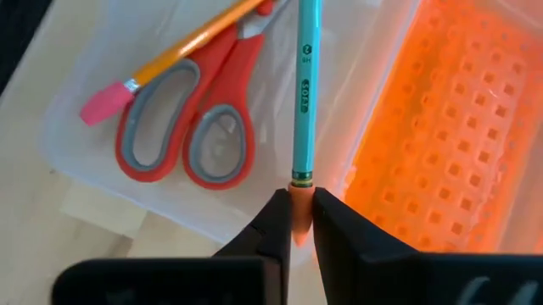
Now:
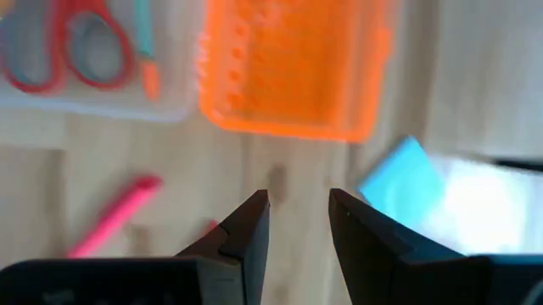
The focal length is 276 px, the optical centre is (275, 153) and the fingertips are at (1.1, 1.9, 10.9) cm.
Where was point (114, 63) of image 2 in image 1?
[233, 164]
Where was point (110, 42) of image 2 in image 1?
[236, 141]
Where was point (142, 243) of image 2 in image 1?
out of view
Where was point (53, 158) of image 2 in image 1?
[116, 244]
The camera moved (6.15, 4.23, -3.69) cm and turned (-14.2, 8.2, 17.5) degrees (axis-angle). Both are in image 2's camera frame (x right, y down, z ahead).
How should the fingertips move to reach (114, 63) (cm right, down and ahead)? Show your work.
Match in image 1: (233, 164)
Lens distortion: small
With the camera's turn undone = (233, 164) rotated by (14.2, -8.2, -17.5) degrees = (186, 114)
Disparity in x = 186 - 114 = 72 px
Pixels from centre = 186 - 275 = -89 px
Depth = (focal length · move right - pixels from centre · move ahead) / disparity = (276 · 6.15 - (-89) · (-3.69)) / 72 = (1697.4 - 328.41) / 72 = 1368.99 / 72 = 19.0 cm
Right of the camera = (x - centre x) · depth / focal length = (114 - 275) · 19.0 / 276 = -11.1 cm
Down from the camera = (y - centre y) · depth / focal length = (63 - 153) · 19.0 / 276 = -6.2 cm
Offset = (right, down, depth) - fingertips = (-11.1, -6.2, 19.0) - (1.1, 1.9, 10.9) = (-12.2, -8.1, 8.1) cm
Between the fingers? no
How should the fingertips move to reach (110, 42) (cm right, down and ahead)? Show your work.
Match in image 1: (236, 141)
Lens distortion: small
With the camera's turn undone = (236, 141) rotated by (14.2, -8.2, -17.5) degrees = (180, 89)
Disparity in x = 180 - 110 = 70 px
Pixels from centre = 180 - 275 = -95 px
Depth = (focal length · move right - pixels from centre · move ahead) / disparity = (276 · 6.15 - (-95) · (-3.69)) / 70 = (1697.4 - 350.55) / 70 = 1346.85 / 70 = 19.2 cm
Right of the camera ≈ -11.6 cm
Down from the camera ≈ -7.9 cm
Offset = (right, down, depth) - fingertips = (-11.6, -7.9, 19.2) - (1.1, 1.9, 10.9) = (-12.7, -9.8, 8.3) cm
Between the fingers? no
